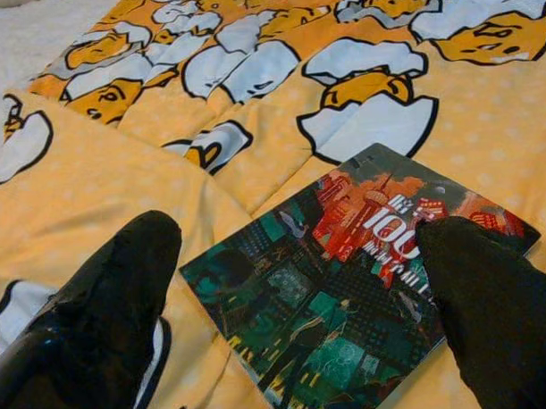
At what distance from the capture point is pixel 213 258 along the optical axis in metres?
0.252

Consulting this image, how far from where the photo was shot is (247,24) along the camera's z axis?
581 millimetres

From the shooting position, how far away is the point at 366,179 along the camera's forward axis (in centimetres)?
28.8

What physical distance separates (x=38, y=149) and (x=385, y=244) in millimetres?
356

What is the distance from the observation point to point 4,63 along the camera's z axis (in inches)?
27.71

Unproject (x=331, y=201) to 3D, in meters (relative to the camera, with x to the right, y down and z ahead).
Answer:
(0.044, -0.002, 0.278)

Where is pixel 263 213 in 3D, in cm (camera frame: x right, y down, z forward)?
(-0.8, 0.8, 29.5)

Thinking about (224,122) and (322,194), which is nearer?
(322,194)

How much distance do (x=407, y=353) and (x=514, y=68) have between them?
0.315 metres

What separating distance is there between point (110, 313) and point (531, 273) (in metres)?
0.078

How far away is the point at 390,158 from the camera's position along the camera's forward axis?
11.81 inches

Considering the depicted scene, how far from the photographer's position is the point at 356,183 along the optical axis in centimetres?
28.7

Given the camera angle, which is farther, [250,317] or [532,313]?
[250,317]

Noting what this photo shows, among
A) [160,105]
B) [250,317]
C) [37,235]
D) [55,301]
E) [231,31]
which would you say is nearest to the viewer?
[55,301]

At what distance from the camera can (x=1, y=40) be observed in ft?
2.660

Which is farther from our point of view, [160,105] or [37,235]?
[160,105]

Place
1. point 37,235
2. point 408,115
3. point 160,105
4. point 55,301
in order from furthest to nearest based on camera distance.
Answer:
point 160,105
point 408,115
point 37,235
point 55,301

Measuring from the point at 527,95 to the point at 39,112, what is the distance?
0.517 m

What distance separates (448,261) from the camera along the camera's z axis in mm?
86

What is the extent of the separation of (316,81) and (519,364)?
38.5cm

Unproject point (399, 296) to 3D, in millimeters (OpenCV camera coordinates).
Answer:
(76, 56, 219)

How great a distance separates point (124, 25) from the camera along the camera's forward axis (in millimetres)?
689
